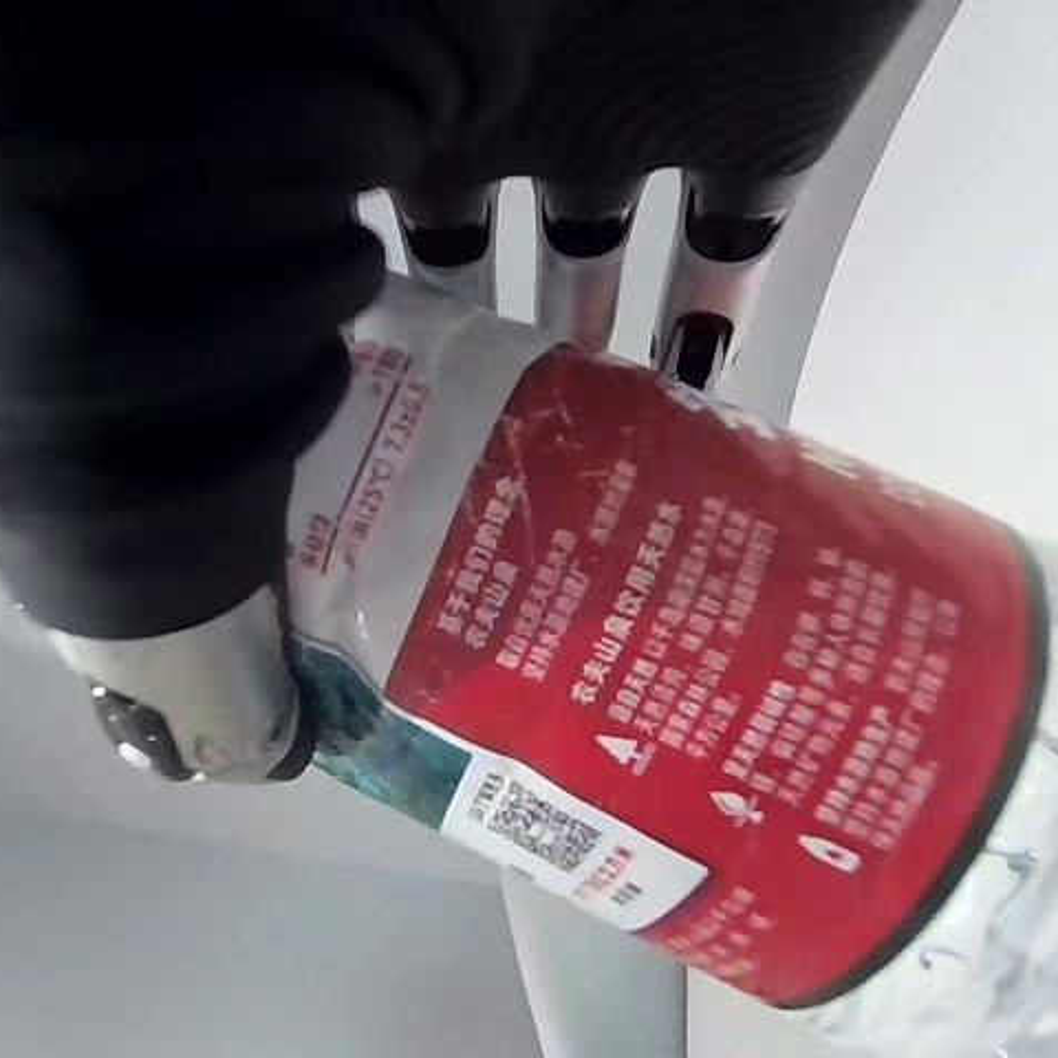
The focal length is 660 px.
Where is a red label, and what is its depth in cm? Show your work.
Position in the image: (754, 644)
Opposite edges: (434, 568), (996, 809)
Span in pixels = sqrt((996 - 434)^2 + (809 - 568)^2) = 611 px
Physical span: about 7.5 cm
Depth = focal length * physical span / span in pixels = 660 * 7.5 / 611 = 8.1 cm
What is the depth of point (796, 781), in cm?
8.4
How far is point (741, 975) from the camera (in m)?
0.096
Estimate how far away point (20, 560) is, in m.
0.062
